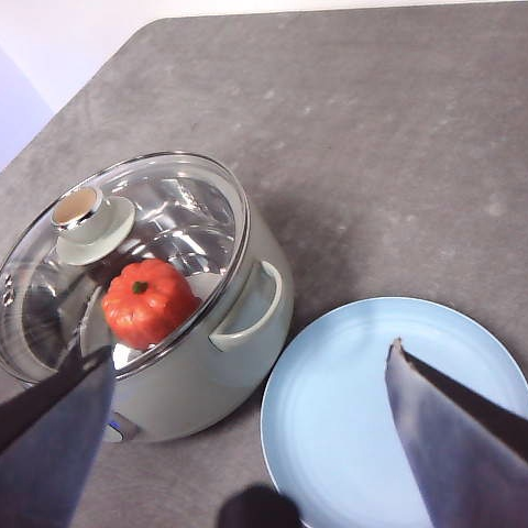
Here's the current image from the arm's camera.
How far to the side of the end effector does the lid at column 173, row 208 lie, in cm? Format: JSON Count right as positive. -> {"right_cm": -7.8}
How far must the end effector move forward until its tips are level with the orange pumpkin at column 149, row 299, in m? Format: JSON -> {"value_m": 0.255}
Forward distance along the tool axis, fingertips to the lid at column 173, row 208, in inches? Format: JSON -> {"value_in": 14.6}
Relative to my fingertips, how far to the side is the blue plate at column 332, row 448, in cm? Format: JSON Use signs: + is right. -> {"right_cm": 1.3}
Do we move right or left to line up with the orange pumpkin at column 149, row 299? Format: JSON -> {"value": "left"}
